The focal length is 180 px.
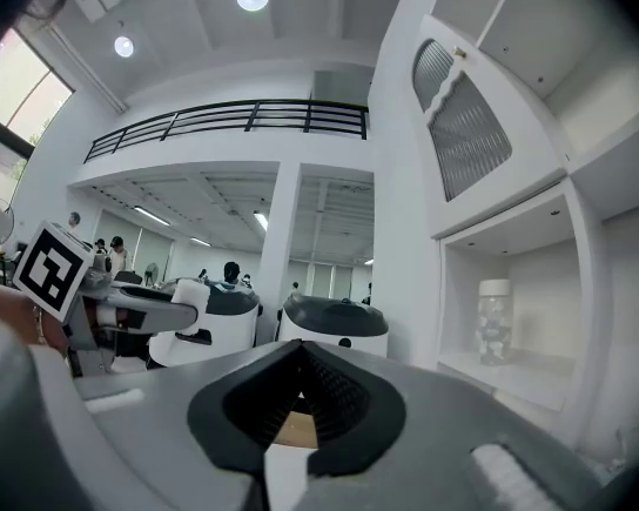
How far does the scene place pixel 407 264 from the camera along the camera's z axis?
94.8 centimetres

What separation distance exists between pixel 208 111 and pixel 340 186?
2.352m

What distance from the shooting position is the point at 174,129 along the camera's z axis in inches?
72.56

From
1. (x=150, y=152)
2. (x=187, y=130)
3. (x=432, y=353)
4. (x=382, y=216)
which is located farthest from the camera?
(x=187, y=130)

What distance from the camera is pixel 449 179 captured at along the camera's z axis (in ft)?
1.033

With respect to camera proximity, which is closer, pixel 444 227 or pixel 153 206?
pixel 444 227

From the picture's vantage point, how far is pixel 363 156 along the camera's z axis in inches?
68.02

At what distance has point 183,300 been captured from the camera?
0.166m

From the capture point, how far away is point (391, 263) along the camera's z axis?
3.791 ft

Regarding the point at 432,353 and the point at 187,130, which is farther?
the point at 187,130

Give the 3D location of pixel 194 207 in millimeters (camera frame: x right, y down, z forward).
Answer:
(-2663, -1041, 3183)

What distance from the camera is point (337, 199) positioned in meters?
2.681

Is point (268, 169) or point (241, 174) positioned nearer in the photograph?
point (268, 169)

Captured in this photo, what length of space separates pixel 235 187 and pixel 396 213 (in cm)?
248.2

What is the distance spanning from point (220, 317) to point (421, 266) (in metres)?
0.951

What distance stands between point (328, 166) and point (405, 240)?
3.757ft

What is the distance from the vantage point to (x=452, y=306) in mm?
318

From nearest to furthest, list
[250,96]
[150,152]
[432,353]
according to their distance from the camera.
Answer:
1. [432,353]
2. [150,152]
3. [250,96]

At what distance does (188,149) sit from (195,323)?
7.994ft

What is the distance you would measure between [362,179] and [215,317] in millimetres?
1848

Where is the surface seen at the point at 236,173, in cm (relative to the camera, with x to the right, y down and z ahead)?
(-116.6, -118.2, 222.2)

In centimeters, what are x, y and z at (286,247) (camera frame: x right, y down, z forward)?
(-28.3, -7.0, 147.5)

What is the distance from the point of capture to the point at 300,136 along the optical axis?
67.39 inches
